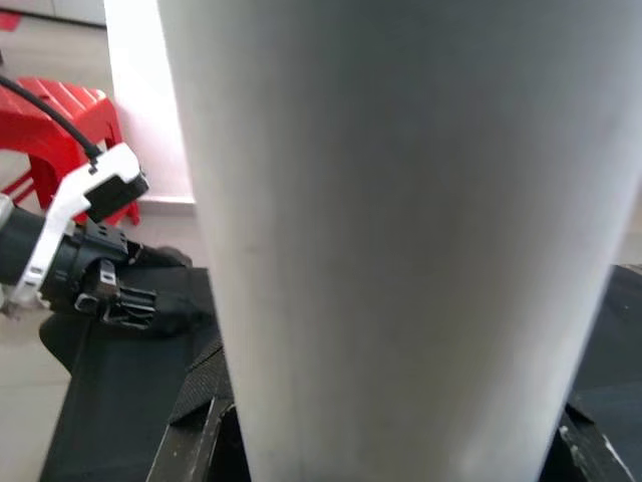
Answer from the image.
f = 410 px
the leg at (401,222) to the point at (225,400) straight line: 4.4 centimeters
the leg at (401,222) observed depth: 4.4 centimeters
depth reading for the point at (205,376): 7.2 centimeters
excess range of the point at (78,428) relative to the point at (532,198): 17.6 centimeters
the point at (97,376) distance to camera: 24.4 centimeters
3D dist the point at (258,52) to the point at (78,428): 25.0 centimeters
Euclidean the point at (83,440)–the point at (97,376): 3.9 centimeters
